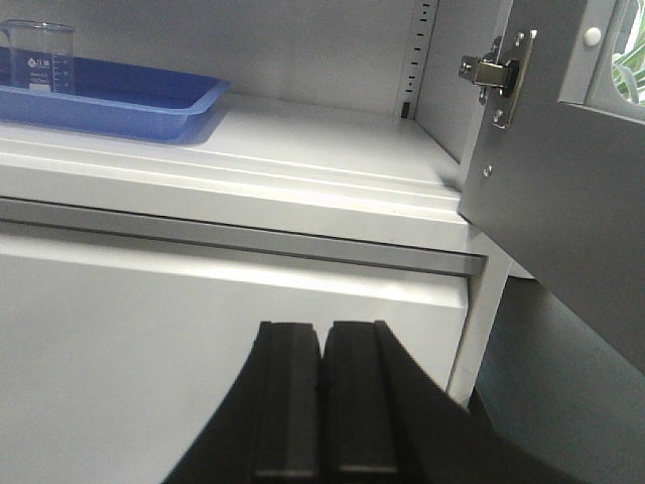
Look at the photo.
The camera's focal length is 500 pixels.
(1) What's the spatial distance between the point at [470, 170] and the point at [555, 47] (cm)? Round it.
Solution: 12
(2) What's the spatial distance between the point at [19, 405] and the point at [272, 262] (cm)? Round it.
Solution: 24
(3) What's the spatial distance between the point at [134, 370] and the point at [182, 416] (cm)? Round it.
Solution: 6
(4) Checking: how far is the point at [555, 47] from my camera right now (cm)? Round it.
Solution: 30
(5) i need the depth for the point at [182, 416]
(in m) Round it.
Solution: 0.43
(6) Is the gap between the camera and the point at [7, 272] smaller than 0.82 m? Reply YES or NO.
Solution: YES
